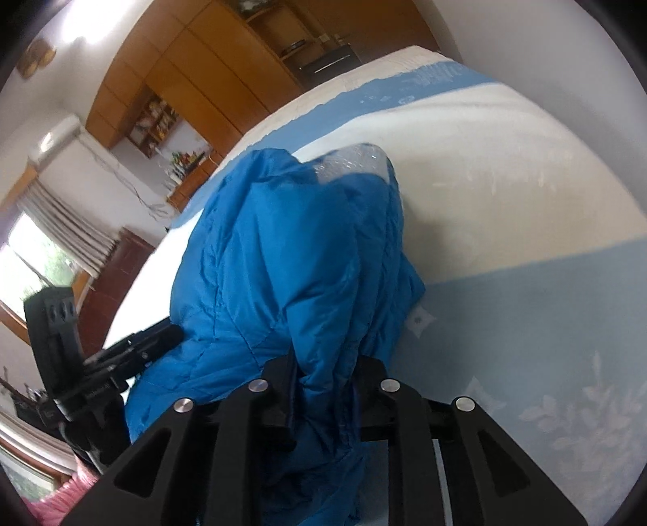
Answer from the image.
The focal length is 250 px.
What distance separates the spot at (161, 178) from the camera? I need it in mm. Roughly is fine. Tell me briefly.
Close to 2690 mm.
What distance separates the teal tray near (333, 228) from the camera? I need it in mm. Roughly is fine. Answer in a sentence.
This image doesn't seem to have a teal tray in it.
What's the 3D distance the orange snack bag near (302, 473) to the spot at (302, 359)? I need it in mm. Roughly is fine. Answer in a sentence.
I can't answer that: there isn't an orange snack bag in the photo.
